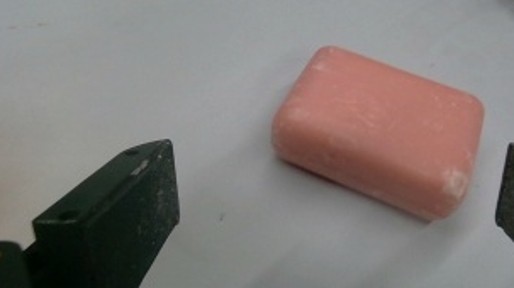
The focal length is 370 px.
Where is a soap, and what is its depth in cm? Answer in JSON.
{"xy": [379, 131], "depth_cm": 13.8}
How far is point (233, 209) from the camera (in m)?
0.146
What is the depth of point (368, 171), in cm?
13.7
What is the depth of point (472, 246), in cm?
14.5
